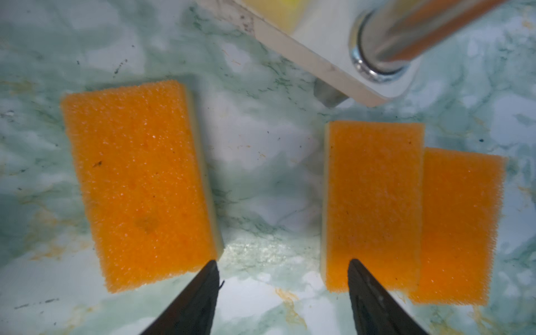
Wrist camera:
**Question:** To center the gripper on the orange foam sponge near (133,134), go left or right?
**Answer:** left

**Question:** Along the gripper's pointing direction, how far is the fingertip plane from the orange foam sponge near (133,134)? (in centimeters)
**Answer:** 5.0 cm

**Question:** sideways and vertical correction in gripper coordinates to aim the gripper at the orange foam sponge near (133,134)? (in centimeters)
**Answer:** left 9.2 cm and up 5.0 cm

